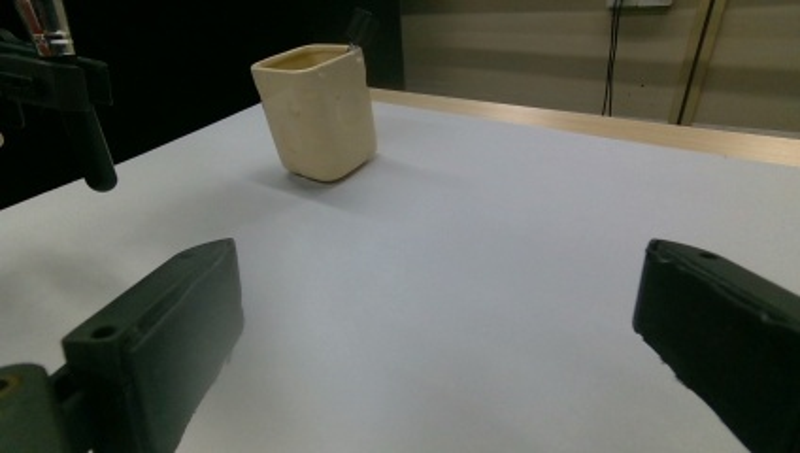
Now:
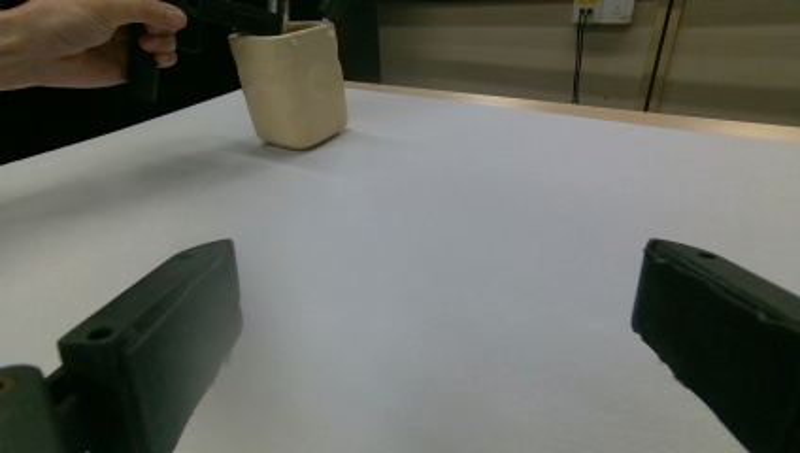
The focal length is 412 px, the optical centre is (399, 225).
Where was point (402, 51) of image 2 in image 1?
[426, 40]
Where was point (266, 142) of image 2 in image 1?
[293, 172]
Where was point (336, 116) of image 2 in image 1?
[365, 146]
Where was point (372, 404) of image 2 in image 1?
out of view
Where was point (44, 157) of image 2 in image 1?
[74, 186]
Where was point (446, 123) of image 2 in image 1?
[480, 148]
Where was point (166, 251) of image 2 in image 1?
hidden
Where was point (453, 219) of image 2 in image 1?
[495, 279]
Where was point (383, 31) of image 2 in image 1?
[406, 20]
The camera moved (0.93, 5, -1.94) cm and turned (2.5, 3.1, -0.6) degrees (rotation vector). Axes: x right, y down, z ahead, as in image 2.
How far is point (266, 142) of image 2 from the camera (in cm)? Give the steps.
Same point in image 1: (293, 172)
Lens distortion: small
Without the rotation = (293, 172) rotated by (-2.5, -3.1, 0.6) degrees = (270, 188)
Shift in y = 188 − 142 = 46 px
Pixels from centre = 188 − 225 = -37 px
Depth = (focal length × move down − pixels from centre × move ahead) ÷ shift = (412 × 5 − (-37) × (-1.94)) ÷ 46 = (2060 − 71.78) ÷ 46 = 1988.22 ÷ 46 = 43.2 cm
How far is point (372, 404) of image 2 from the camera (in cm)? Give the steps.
Same point in image 1: out of view, so can't triangulate
Depth by eye ≈ 17.2 cm
